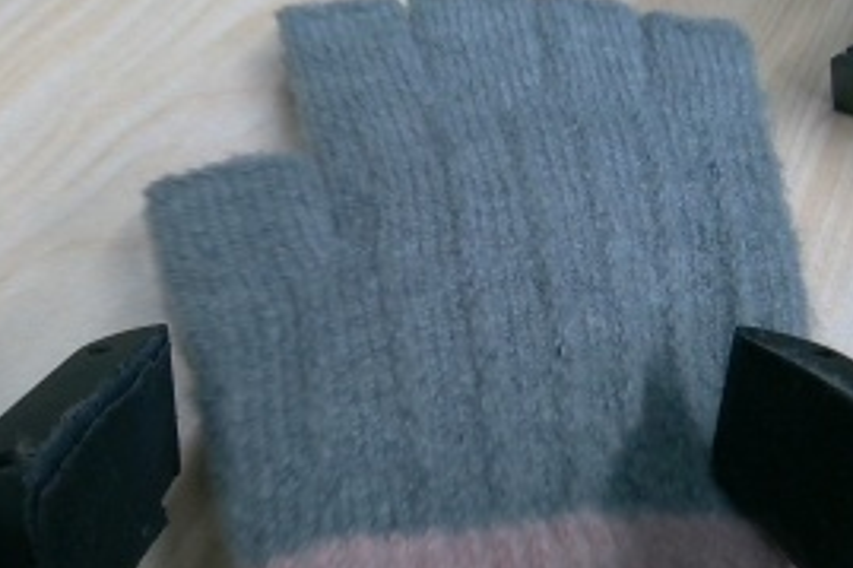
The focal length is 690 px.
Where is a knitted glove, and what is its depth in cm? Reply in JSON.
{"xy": [464, 287], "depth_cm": 11.7}
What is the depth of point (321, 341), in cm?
11.3
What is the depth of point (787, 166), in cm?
15.3
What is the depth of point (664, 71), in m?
0.138
